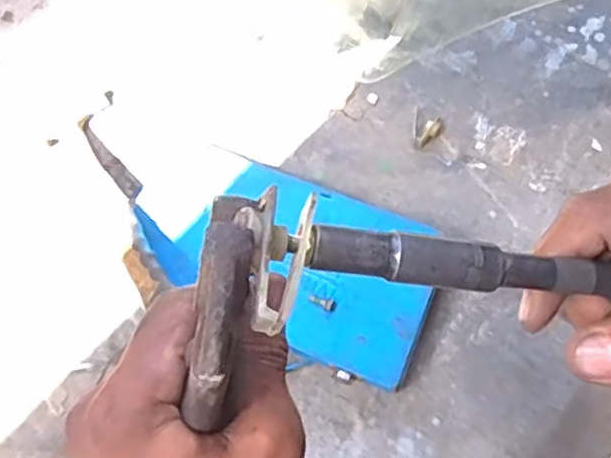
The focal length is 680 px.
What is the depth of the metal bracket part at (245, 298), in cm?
19.9
